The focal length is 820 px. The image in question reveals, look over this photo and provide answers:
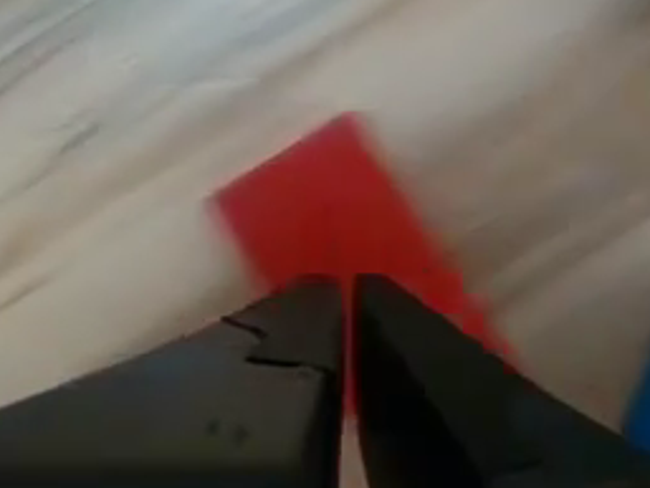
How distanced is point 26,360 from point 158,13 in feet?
0.193

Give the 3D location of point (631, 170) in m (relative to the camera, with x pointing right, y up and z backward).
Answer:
(0.048, 0.012, -0.134)

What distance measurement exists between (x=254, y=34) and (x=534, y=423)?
81 mm

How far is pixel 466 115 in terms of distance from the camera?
0.131 meters

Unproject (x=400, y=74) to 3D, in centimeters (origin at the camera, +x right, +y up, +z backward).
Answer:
(1.2, 2.7, -13.0)

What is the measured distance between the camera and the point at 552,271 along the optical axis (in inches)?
5.28

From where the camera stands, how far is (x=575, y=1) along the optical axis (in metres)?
0.131

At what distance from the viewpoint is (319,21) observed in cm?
12.8

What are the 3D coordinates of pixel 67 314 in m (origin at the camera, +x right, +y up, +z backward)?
(-0.041, -0.011, -0.129)

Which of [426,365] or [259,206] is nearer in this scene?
[426,365]

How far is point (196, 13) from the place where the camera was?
12.6 cm

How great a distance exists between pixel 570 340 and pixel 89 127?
0.274 ft

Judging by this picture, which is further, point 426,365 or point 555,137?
point 555,137

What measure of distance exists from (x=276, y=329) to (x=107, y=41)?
63mm

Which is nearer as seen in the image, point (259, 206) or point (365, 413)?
point (365, 413)

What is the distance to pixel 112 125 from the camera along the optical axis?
12.7 centimetres

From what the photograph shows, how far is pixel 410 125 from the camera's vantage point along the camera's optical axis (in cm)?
13.0

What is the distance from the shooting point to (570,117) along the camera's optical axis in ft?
0.434

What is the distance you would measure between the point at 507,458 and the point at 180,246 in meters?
0.077

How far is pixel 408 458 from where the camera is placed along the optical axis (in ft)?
0.255
